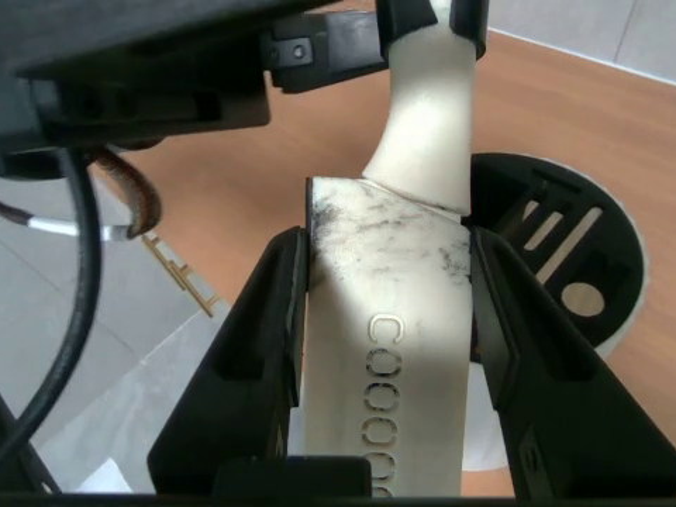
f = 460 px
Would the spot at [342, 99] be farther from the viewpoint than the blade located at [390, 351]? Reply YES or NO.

YES

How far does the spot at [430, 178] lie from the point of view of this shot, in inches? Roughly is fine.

About 5 inches.

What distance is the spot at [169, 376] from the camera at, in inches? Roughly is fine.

About 56 inches from the camera.

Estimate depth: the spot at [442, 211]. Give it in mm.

About 125 millimeters from the camera.

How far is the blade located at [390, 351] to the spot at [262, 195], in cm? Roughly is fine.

About 53 centimeters.

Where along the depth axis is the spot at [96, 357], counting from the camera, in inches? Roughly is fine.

Roughly 49 inches.

